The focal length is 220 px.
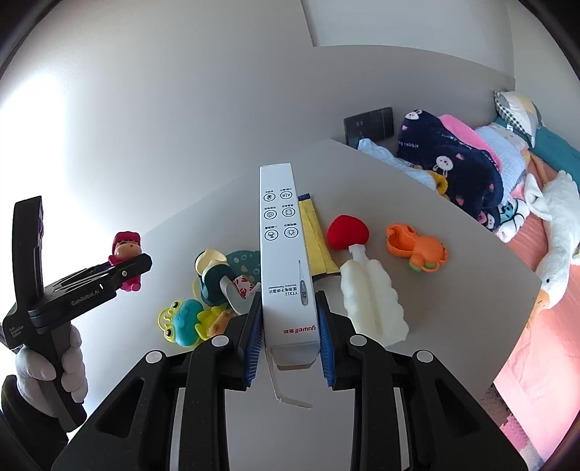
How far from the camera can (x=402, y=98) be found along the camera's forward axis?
0.466m

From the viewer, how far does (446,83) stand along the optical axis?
0.494 meters

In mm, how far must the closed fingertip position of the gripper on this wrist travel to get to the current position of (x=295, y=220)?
52

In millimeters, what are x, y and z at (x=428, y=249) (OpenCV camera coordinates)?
(140, 6, 194)

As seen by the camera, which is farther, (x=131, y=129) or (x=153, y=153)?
(x=153, y=153)

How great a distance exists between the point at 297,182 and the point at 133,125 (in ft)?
0.993

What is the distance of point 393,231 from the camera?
0.234 m

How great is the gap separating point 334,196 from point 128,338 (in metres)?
0.366

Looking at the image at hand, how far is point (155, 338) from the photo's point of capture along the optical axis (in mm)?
224

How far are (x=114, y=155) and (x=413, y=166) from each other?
627 millimetres

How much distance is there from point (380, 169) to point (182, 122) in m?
0.347

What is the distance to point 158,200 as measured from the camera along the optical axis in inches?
14.19

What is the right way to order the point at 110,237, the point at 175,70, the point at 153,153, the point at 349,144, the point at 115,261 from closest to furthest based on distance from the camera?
the point at 115,261 < the point at 175,70 < the point at 153,153 < the point at 110,237 < the point at 349,144

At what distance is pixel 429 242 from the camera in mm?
198

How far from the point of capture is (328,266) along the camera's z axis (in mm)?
226

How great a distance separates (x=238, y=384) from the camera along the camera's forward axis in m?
0.062

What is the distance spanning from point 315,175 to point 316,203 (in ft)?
0.250

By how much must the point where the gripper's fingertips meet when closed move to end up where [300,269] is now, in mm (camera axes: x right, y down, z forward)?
(4, -23, -12)

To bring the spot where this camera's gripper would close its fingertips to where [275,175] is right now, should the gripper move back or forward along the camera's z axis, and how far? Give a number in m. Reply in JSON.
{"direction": "forward", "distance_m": 0.035}

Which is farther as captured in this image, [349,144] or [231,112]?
[349,144]

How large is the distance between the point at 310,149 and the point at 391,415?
1.535 ft

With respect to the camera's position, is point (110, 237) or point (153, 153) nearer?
point (153, 153)

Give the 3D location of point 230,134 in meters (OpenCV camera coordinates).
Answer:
(-0.108, -0.197, 0.357)

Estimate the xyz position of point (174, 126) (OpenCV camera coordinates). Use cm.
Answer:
(-19.3, -19.6, 29.9)

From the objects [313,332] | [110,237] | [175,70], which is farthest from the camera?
[110,237]

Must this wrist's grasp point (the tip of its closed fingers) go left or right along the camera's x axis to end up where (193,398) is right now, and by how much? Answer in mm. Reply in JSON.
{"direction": "left", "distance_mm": 27}

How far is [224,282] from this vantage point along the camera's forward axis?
8.46 inches
